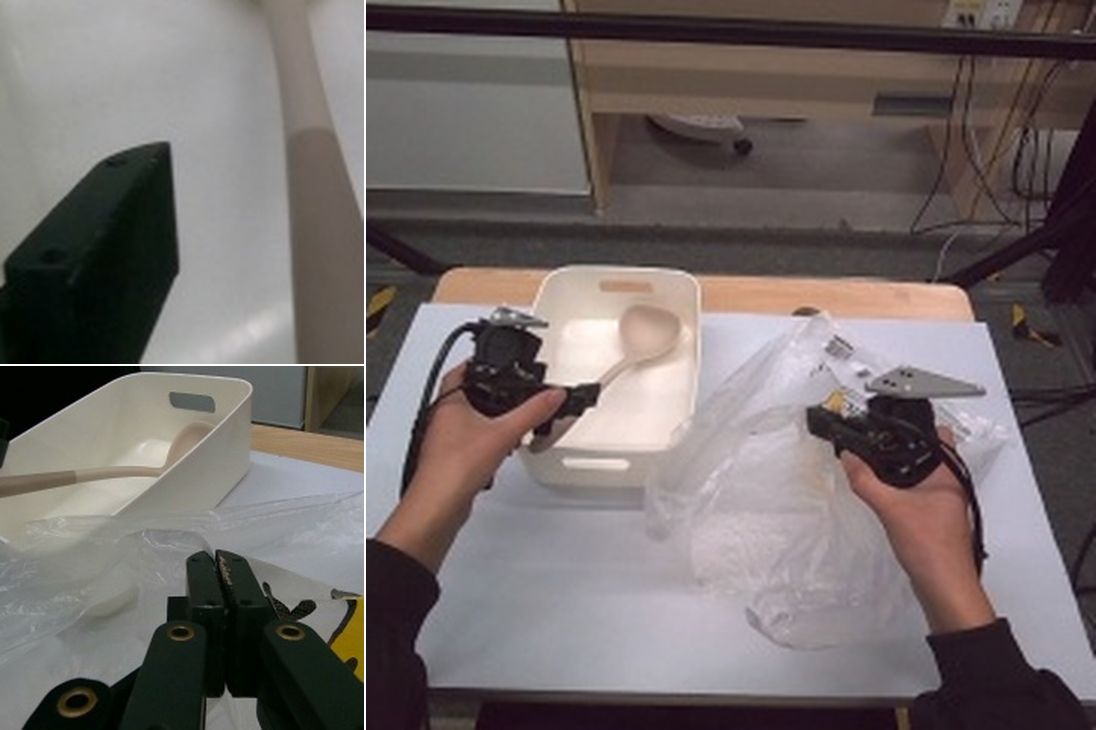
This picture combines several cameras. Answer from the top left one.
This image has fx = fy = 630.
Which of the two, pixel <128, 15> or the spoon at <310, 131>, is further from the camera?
Pixel <128, 15>
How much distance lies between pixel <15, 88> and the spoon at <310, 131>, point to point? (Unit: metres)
0.136 metres
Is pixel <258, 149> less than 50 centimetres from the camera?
Yep
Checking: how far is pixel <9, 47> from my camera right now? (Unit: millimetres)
263 millimetres
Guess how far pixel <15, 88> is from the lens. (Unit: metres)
0.255 metres
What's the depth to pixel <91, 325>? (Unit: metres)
0.075 metres
